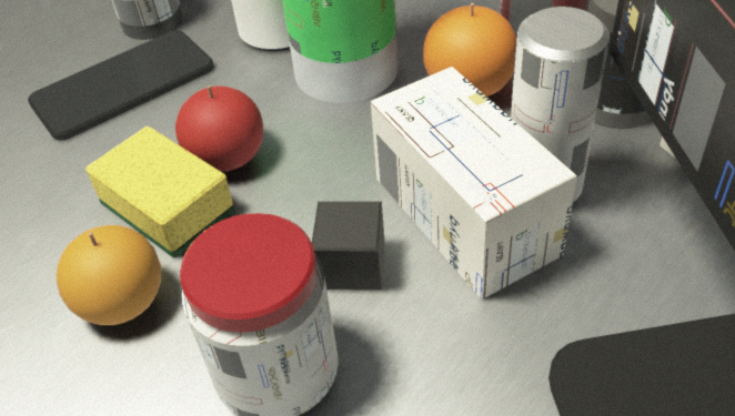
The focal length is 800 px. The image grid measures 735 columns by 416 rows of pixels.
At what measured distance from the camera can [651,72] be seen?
44.4 cm

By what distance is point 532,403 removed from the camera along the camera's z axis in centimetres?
45.5

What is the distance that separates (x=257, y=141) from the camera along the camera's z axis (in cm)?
58.0

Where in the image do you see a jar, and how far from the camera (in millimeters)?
(260,315), 383 millimeters

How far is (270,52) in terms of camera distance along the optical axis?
0.70 metres

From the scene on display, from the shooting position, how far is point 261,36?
68.7cm

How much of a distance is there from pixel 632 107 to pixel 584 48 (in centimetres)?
15.0

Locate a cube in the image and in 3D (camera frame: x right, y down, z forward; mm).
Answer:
(350, 243), at (-11, 22, 489)

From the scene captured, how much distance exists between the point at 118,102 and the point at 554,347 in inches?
15.72

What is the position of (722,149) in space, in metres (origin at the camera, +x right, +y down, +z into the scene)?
(0.169, -0.028, 0.382)

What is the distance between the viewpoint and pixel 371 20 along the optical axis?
598mm

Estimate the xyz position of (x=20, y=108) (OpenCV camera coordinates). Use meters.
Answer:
(-0.294, -0.085, 0.670)

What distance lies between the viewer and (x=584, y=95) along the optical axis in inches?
18.79

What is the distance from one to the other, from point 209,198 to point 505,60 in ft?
0.79

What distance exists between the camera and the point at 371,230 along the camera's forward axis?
0.49 m

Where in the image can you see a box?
(472, 180)

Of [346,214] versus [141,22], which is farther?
[141,22]

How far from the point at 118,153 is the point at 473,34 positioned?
0.27m
